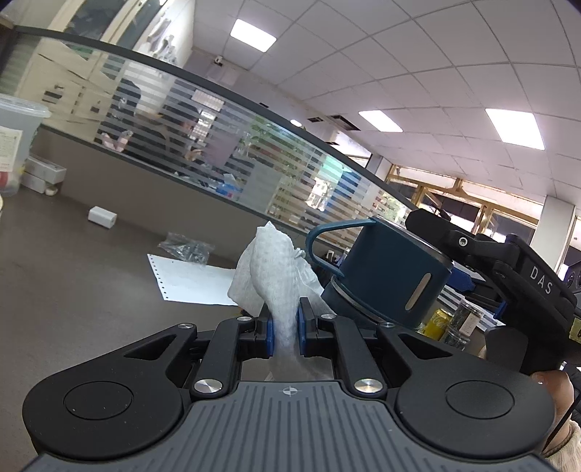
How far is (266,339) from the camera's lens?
9.7 cm

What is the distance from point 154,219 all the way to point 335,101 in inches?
161.50

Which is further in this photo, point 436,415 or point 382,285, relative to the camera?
point 382,285

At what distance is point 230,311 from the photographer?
0.400 m

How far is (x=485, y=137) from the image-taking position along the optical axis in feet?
7.534

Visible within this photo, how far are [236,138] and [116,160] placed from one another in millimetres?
257

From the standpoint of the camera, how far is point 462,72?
1591mm

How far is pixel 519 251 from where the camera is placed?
0.084 metres

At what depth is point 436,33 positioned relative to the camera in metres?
1.343

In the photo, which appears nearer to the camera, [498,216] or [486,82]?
[486,82]

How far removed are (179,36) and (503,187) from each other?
4908mm

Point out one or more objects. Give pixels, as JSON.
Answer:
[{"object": "glass partition", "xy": [225, 145]}]

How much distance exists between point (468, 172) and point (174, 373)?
4.516 meters

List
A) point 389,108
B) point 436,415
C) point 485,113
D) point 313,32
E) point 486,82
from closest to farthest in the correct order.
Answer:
point 436,415, point 486,82, point 485,113, point 313,32, point 389,108

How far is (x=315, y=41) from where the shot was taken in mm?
2340

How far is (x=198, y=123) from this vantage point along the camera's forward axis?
1.606ft

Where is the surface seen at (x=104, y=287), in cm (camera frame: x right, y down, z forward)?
(-23.5, 5.6, 28.3)

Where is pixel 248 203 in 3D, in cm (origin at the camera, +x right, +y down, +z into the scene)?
(-8.9, -8.7, 58.4)
